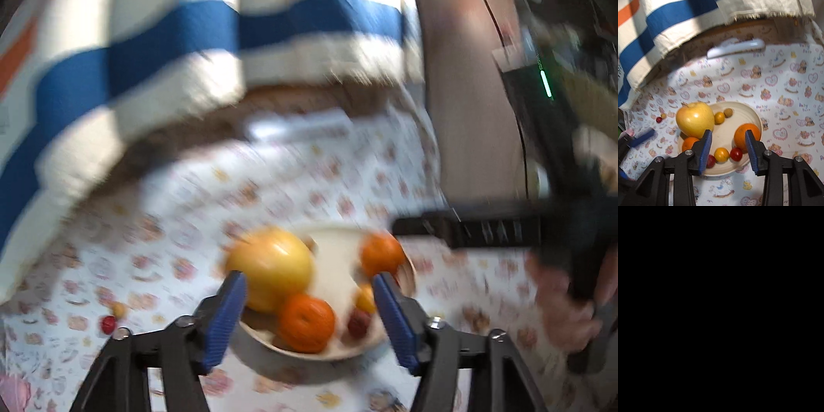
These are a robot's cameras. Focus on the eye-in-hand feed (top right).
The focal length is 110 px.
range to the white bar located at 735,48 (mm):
210
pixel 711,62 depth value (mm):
247
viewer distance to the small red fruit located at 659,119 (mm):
367
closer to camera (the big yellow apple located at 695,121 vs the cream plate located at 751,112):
big yellow apple
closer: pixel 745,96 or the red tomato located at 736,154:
red tomato located at 736,154
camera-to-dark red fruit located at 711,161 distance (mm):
171
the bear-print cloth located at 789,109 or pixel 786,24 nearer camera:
pixel 786,24
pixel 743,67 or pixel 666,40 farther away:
pixel 743,67
